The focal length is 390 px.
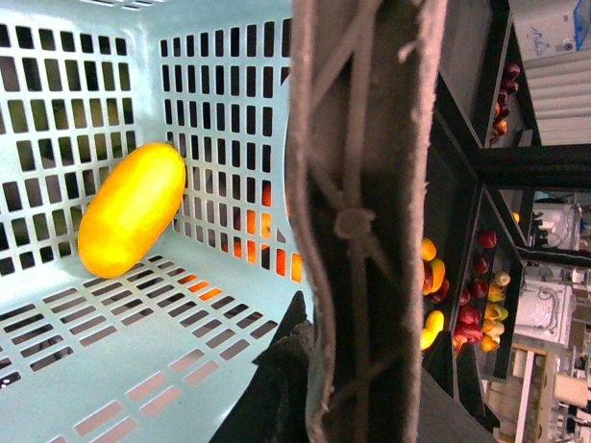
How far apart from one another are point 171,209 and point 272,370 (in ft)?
0.899

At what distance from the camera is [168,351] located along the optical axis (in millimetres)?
255

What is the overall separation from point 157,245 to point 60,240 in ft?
0.278

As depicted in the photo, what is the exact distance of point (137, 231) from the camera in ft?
0.995

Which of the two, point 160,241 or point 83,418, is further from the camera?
point 160,241

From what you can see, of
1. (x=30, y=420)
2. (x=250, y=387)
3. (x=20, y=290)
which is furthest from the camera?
(x=20, y=290)

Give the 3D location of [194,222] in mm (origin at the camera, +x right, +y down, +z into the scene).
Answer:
(-93, 1, 354)

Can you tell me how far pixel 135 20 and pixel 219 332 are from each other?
0.814 ft

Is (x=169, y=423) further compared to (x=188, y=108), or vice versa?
(x=188, y=108)

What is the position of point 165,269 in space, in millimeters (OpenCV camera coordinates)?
(-113, 42, 331)

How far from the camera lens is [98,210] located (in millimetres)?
289

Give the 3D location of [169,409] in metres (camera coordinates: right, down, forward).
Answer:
(-0.071, 0.107, 0.214)

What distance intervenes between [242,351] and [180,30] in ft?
0.797

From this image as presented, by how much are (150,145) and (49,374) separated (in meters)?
0.181

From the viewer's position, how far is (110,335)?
10.34 inches

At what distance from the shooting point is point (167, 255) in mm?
350

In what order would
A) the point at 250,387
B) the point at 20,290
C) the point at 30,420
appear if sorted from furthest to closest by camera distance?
the point at 20,290, the point at 30,420, the point at 250,387

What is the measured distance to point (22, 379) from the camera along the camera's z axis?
224mm

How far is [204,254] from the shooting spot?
348 millimetres

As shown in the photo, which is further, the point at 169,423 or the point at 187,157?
the point at 187,157

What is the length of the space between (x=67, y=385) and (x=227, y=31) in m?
0.252

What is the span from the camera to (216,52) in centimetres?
28.0

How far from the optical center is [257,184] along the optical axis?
297 mm
